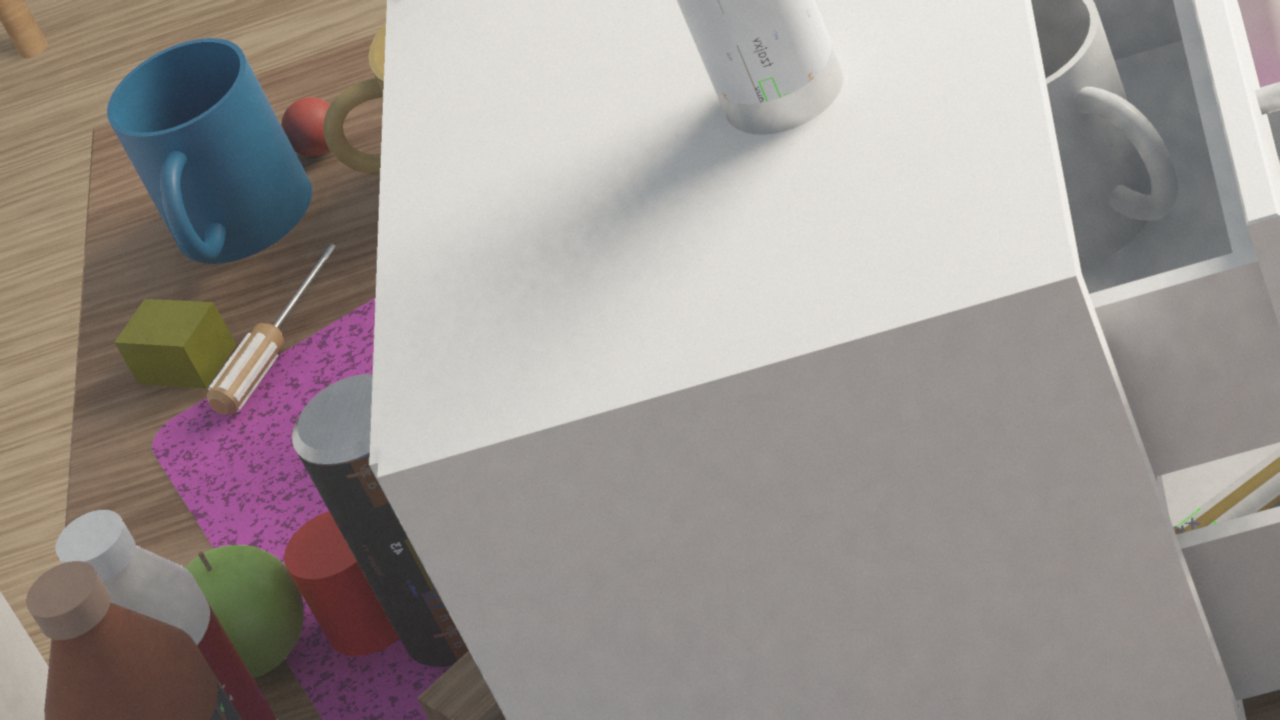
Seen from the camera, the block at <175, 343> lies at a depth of 1.88 m.
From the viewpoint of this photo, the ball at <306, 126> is 1.99 m away.
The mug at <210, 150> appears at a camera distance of 1.92 m.
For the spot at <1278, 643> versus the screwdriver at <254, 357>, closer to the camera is the spot at <1278, 643>.
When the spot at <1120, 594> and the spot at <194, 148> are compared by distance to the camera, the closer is the spot at <1120, 594>.
